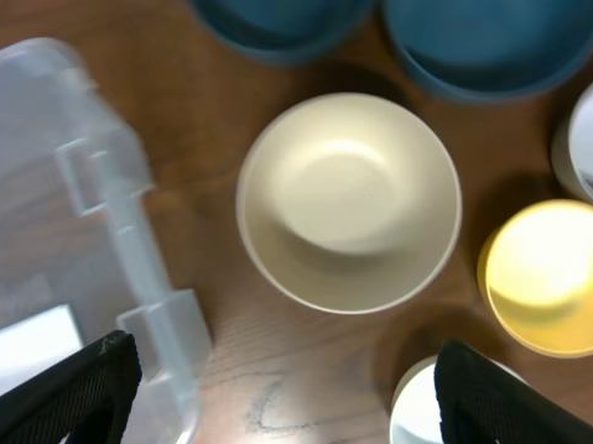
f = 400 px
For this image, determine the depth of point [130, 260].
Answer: It's about 25.7 centimetres away.
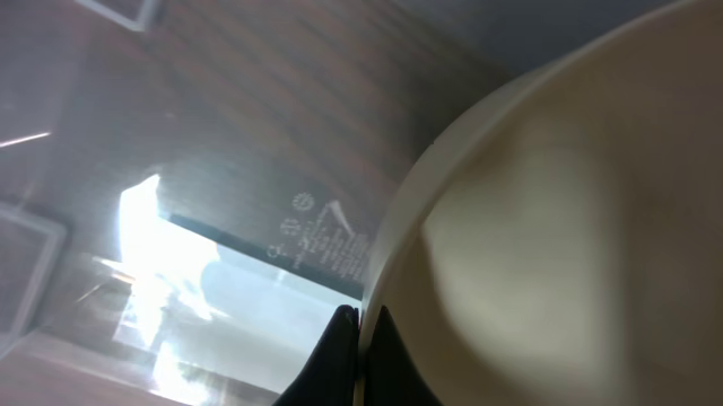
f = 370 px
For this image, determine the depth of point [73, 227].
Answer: It's about 17.5 centimetres away.
